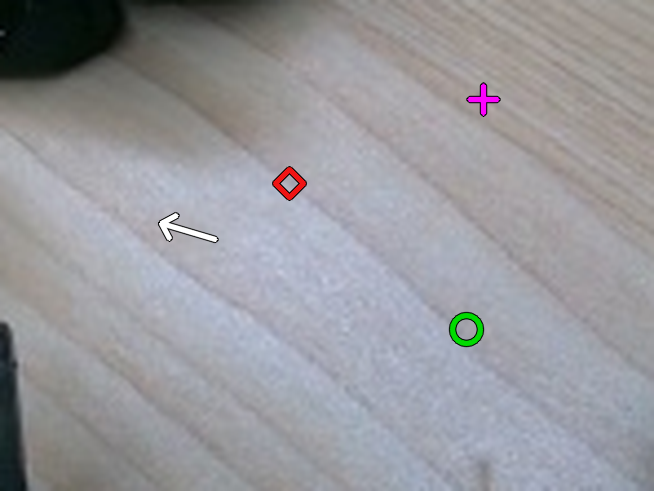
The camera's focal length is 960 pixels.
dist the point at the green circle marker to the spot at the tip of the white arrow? The distance is about 4.0 centimetres.
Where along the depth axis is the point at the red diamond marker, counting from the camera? Roughly 12.5 centimetres.
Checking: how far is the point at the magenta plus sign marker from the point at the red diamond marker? They're about 3.0 centimetres apart.
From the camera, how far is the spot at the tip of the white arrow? About 12.1 centimetres from the camera.
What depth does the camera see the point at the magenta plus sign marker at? Estimated at 13.3 centimetres.
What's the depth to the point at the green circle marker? Maybe 11.4 centimetres.
